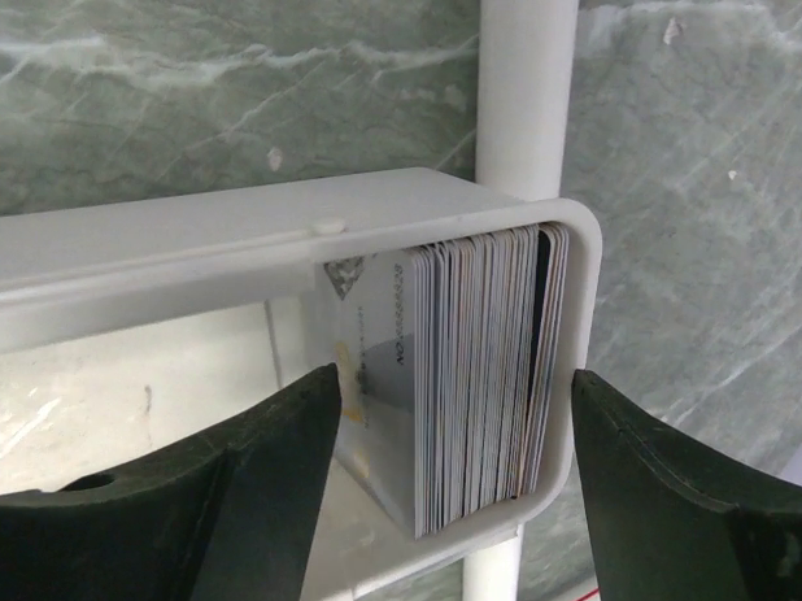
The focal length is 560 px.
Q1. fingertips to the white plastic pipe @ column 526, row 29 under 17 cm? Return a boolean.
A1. true

